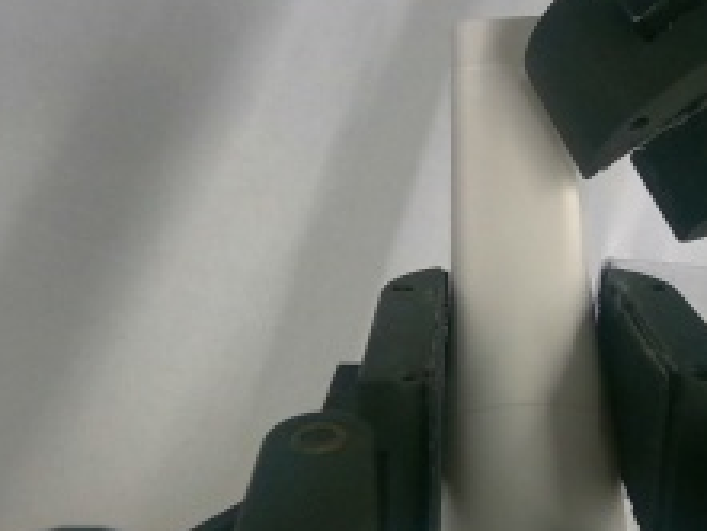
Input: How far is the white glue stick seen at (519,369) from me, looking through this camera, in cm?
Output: Looks like 7.7 cm.
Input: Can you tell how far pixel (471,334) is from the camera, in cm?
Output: Looks like 8.2 cm.
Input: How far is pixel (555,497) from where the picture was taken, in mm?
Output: The depth is 71 mm.
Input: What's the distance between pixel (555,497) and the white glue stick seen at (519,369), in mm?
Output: Looks like 15 mm.
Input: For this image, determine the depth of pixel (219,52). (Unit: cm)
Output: Depth: 15.6 cm.
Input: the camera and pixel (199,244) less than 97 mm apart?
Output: no
